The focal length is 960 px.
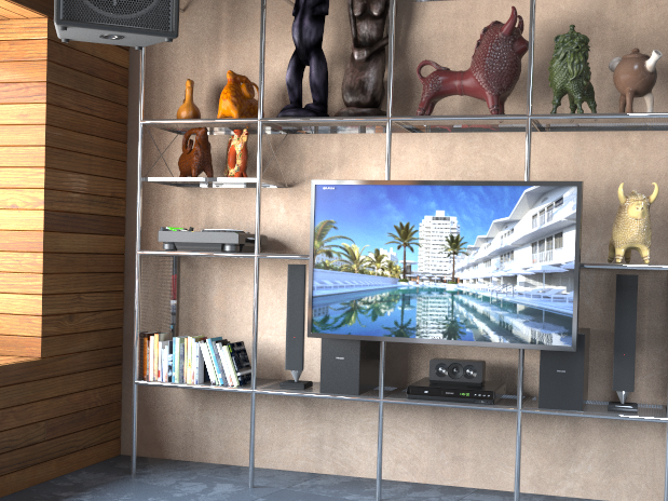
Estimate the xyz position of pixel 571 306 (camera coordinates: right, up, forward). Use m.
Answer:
(0.89, -0.21, 3.54)

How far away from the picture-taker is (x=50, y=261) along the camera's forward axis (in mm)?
4109

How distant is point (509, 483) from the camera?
4080 millimetres

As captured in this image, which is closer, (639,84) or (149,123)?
(639,84)

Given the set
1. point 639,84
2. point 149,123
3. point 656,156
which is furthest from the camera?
point 149,123

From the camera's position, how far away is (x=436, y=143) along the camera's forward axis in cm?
421

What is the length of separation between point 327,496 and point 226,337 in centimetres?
96

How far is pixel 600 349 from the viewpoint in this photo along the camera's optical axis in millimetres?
3972

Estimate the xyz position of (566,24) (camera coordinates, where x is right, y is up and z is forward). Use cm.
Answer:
(98, 95, 404)

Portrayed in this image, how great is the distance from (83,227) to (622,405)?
2.44m

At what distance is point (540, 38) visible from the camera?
13.4ft

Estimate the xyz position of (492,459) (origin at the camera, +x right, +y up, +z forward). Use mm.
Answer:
(689, -907, 4107)

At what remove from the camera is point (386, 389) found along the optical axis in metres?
4.16

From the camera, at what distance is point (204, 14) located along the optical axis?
457 cm

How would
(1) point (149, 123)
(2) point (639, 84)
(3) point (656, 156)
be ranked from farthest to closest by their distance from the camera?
1. (1) point (149, 123)
2. (3) point (656, 156)
3. (2) point (639, 84)

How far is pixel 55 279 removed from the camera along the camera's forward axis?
415 centimetres

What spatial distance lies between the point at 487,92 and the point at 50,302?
203 cm

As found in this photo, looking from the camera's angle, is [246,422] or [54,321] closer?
[54,321]

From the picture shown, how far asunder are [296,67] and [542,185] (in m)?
1.24

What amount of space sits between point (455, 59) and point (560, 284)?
119 cm

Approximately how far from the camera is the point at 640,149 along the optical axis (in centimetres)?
393

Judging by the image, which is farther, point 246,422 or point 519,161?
point 246,422

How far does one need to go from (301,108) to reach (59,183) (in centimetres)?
109
